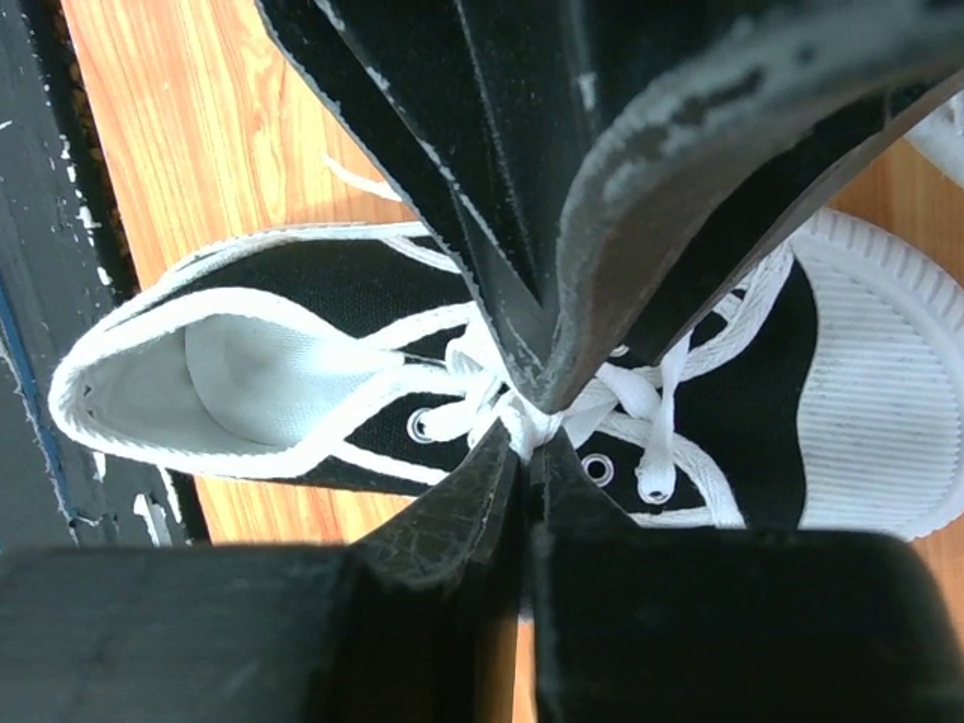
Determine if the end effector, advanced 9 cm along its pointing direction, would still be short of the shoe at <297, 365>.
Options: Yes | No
No
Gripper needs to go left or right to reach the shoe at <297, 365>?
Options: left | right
left
